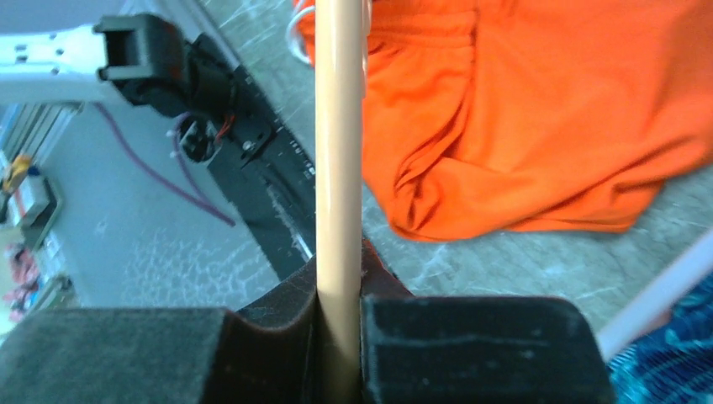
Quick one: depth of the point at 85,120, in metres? 0.64m
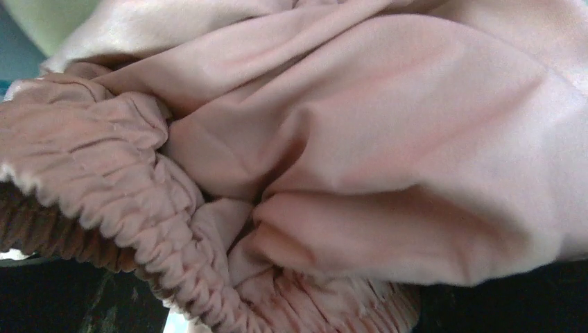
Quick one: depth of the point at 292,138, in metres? 0.09m
